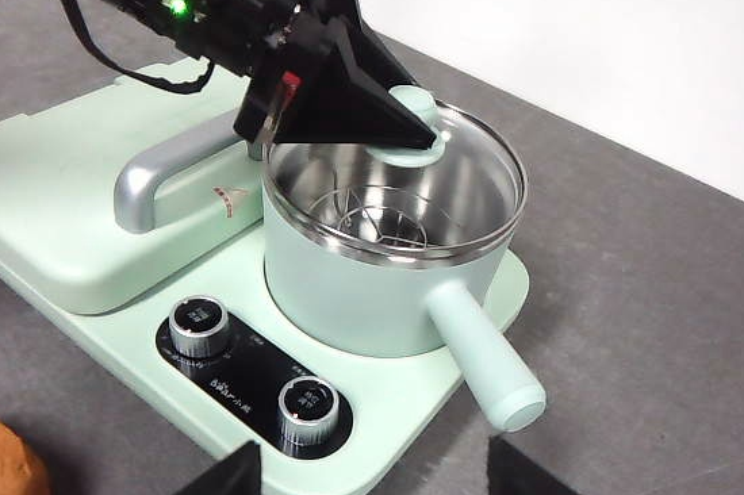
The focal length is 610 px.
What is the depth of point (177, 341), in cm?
34.9
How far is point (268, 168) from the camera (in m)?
0.338
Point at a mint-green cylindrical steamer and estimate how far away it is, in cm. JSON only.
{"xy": [355, 203], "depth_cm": 39.9}
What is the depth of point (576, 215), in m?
0.588
